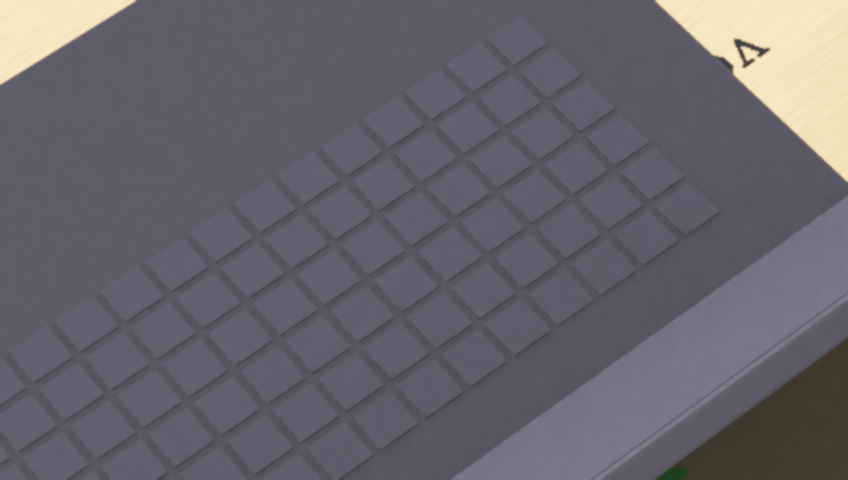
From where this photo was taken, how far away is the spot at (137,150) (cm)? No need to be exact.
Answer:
97
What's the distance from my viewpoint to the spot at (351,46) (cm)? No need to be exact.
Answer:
99
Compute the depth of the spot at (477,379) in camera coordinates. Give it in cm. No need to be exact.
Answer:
91
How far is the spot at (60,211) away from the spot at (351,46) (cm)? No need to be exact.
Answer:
12
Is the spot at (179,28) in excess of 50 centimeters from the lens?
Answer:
Yep.
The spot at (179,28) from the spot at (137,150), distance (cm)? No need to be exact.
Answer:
6
